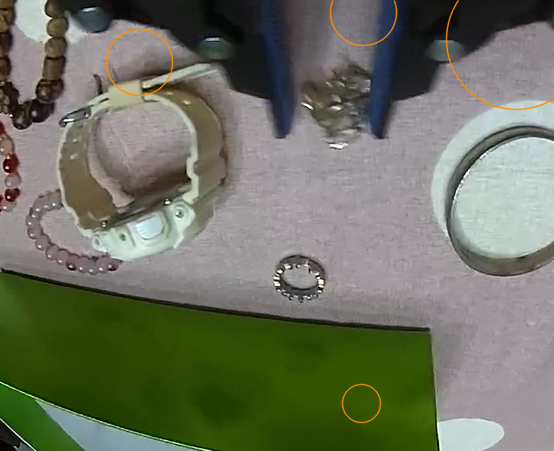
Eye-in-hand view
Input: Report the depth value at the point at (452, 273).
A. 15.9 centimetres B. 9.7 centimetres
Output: A. 15.9 centimetres
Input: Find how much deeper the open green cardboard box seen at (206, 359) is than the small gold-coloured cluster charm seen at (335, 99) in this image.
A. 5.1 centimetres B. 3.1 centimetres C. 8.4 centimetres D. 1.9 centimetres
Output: A. 5.1 centimetres
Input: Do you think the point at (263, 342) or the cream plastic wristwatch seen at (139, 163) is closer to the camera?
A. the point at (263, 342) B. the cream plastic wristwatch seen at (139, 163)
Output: B. the cream plastic wristwatch seen at (139, 163)
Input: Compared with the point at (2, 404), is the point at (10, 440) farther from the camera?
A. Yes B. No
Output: A. Yes
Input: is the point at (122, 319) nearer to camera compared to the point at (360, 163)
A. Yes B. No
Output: B. No
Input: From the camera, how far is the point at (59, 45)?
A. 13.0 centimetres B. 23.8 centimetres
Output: A. 13.0 centimetres
